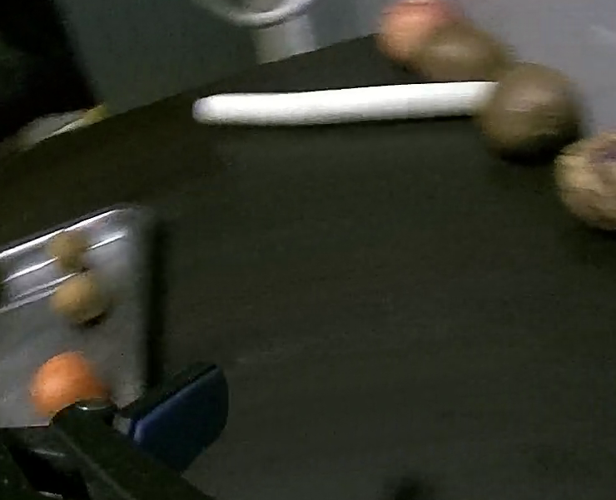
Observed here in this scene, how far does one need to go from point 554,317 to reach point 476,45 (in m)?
0.216

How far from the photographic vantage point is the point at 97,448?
0.083 meters

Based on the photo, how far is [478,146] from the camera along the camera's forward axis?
0.375m

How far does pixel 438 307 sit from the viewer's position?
0.285 meters

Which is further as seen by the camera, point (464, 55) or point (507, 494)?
point (464, 55)

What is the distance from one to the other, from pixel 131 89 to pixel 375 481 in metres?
1.112

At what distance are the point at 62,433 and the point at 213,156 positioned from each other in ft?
1.262

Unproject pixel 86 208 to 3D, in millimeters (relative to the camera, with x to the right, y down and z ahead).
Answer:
(-170, -29, 457)

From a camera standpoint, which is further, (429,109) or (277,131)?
(277,131)

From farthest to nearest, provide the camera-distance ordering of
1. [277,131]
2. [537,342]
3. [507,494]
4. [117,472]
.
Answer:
[277,131], [537,342], [507,494], [117,472]

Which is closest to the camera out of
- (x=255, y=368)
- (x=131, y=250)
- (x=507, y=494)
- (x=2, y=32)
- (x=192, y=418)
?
(x=192, y=418)

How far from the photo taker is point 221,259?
36.1 centimetres

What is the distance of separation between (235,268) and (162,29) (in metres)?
0.925

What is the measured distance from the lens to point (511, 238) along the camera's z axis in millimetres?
304

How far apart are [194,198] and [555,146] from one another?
0.776 ft

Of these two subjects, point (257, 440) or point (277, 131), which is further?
point (277, 131)

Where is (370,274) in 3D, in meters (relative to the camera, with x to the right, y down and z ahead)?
(0.031, 0.013, 0.316)

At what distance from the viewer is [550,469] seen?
0.206 meters

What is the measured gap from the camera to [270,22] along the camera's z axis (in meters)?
0.698

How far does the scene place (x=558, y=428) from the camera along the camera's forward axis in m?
0.218

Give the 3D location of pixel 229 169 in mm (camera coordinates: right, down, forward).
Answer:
(-56, -56, 437)

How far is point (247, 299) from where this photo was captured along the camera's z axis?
12.90 inches

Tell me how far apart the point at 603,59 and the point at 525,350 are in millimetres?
158
